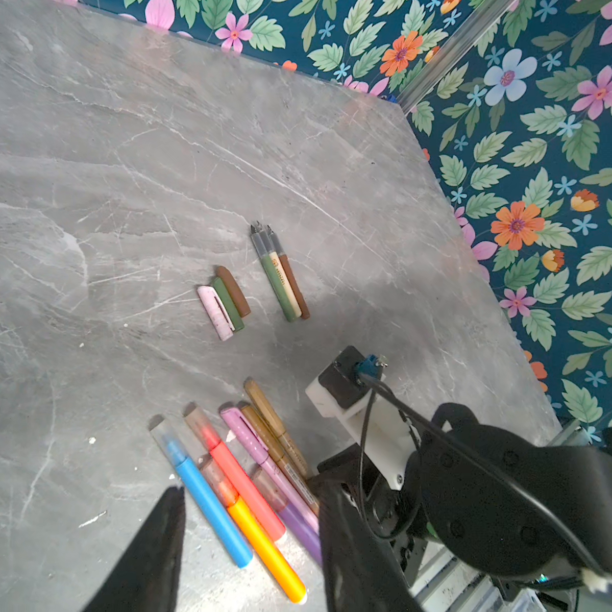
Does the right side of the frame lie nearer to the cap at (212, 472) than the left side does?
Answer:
No
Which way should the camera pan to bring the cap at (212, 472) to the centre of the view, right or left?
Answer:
Left
